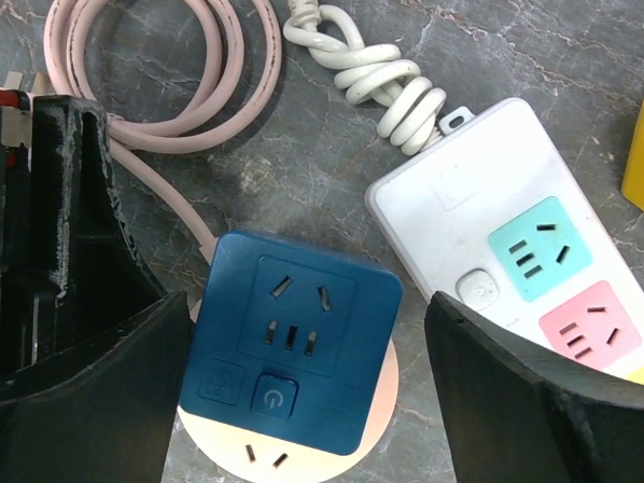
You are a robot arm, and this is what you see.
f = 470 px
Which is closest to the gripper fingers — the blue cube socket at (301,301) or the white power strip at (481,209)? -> the blue cube socket
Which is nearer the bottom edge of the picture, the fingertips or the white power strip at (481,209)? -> the fingertips
